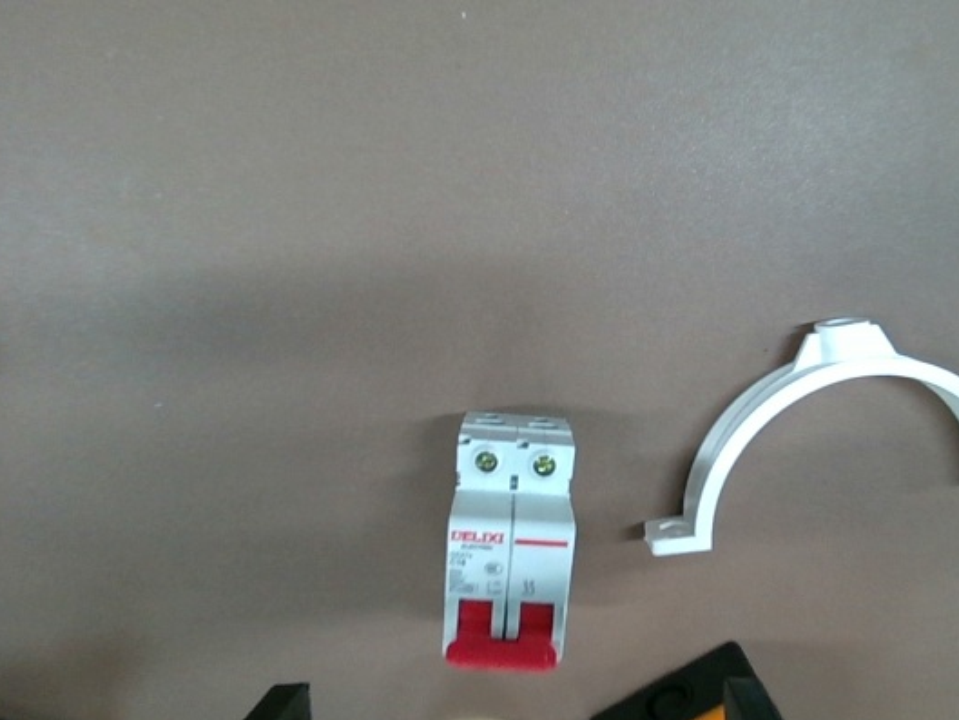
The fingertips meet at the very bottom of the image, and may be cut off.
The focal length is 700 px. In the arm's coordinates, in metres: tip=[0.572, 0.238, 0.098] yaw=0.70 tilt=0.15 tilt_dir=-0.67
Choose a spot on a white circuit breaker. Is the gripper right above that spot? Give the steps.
White circuit breaker: pixel (513, 525)
Where the gripper would land: (521, 614)
Offset right in the picture ≈ -0.001 m
Offset up in the picture ≈ 0.027 m
Picture right, in the arm's axes = (cos(yaw), sin(yaw)) = (cos(0.70), sin(0.70)) = (0.765, 0.644)
Picture up, in the arm's axes = (-sin(yaw), cos(yaw)) = (-0.644, 0.765)
Move = offset right · picture right + offset up · picture up = -0.001 · (0.765, 0.644) + 0.027 · (-0.644, 0.765) = (-0.018, 0.020) m
New position = tip + move = (0.572, 0.238) + (-0.018, 0.020) = (0.554, 0.258) m
Distance to move = √((-0.018)² + 0.020²) = 0.027 m
Lined up (within 0.02 m)? 0.027 ≥ 0.02, so no
